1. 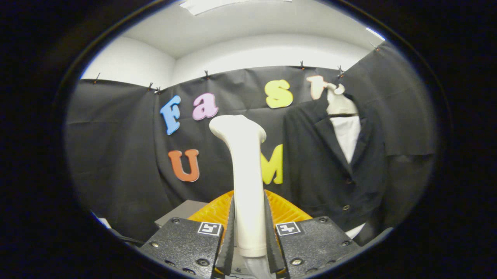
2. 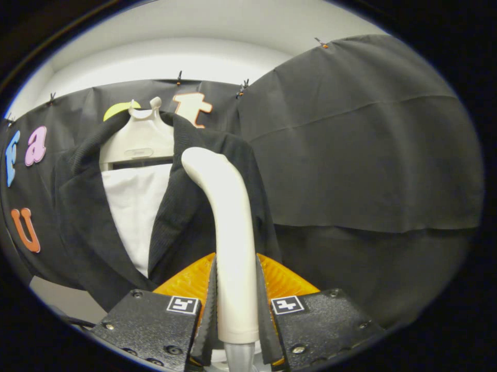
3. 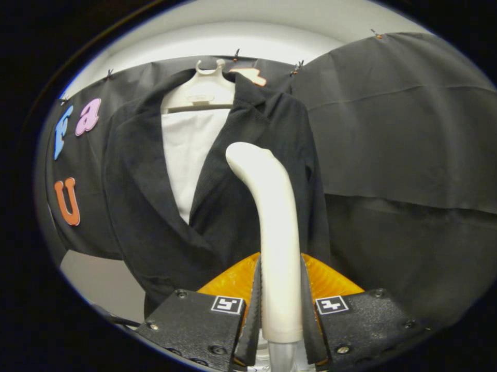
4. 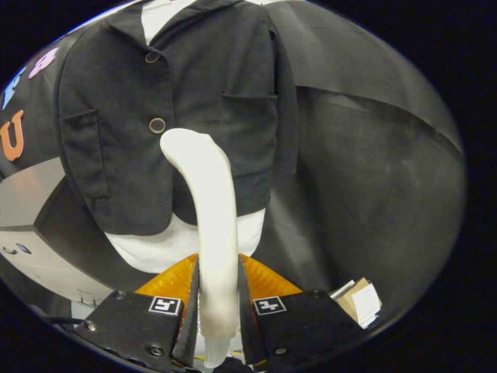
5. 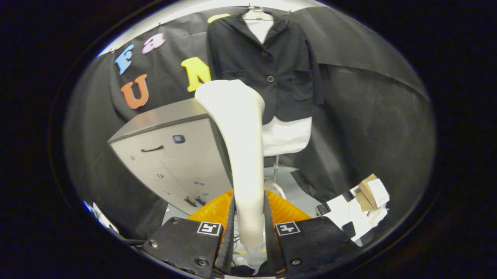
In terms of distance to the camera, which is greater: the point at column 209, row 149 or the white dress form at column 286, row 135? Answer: white dress form at column 286, row 135
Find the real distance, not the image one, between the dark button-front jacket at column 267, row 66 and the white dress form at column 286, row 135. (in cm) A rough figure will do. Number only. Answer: 33
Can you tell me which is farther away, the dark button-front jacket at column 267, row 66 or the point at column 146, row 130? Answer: dark button-front jacket at column 267, row 66
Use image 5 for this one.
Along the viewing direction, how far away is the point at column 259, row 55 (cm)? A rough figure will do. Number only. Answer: 34
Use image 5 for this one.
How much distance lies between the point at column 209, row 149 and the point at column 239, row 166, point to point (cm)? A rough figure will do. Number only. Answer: 34
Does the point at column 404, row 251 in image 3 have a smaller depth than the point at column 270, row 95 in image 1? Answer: yes
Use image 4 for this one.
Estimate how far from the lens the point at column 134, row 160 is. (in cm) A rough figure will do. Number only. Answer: 19
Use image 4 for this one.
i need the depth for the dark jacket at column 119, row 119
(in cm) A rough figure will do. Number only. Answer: 15
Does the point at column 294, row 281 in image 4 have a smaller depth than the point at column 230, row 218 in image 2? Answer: no
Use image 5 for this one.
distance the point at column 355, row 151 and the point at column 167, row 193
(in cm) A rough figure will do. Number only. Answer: 123
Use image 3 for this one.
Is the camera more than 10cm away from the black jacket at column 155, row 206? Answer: yes
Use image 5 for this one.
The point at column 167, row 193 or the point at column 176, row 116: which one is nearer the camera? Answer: point at column 176, row 116
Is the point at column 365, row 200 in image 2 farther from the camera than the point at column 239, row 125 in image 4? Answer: yes
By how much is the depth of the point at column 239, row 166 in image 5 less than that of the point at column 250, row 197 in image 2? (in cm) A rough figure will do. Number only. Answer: 16
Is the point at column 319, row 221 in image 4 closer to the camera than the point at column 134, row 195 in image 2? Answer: no
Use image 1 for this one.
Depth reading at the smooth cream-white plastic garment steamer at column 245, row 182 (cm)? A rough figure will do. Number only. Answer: 11
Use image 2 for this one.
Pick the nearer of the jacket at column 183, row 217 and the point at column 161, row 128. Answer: jacket at column 183, row 217
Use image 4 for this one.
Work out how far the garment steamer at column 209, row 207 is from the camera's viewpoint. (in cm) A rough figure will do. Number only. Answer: 12
